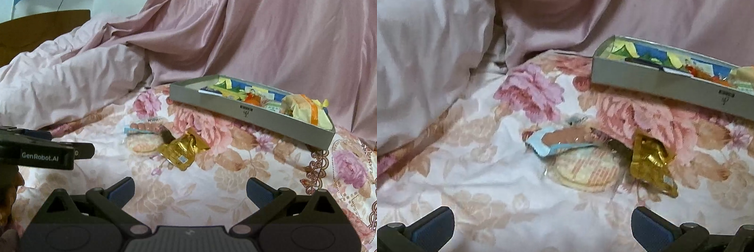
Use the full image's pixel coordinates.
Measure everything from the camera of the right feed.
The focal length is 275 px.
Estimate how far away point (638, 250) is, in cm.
20.9
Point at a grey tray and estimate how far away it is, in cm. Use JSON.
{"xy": [698, 90], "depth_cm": 29.6}
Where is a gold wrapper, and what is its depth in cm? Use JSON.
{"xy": [652, 164], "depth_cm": 28.2}
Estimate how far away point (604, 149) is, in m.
0.300
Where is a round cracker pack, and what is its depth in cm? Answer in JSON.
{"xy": [586, 171], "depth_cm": 27.0}
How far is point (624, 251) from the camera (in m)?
0.208
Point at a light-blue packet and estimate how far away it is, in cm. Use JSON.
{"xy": [562, 141], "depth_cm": 29.6}
